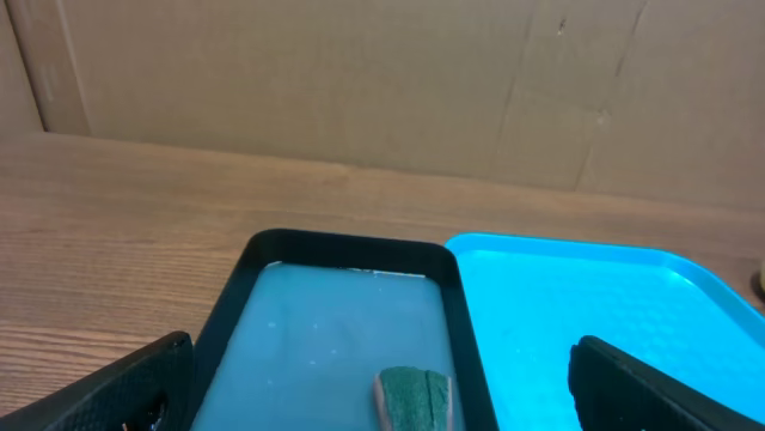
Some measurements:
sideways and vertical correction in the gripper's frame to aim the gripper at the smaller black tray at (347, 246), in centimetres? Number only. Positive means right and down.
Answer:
-3.5, 11.6
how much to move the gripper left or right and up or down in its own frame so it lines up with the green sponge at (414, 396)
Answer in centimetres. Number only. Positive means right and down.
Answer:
2.0, 13.8
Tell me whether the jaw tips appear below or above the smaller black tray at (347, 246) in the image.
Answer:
below
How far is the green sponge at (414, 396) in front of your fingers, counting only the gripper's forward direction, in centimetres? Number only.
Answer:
9.9
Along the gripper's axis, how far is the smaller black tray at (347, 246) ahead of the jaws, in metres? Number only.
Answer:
0.250
